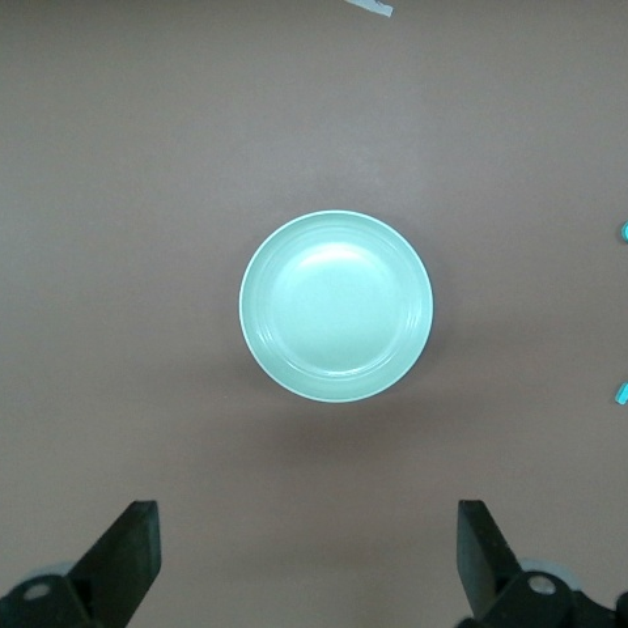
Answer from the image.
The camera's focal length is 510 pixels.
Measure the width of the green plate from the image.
0.199 m
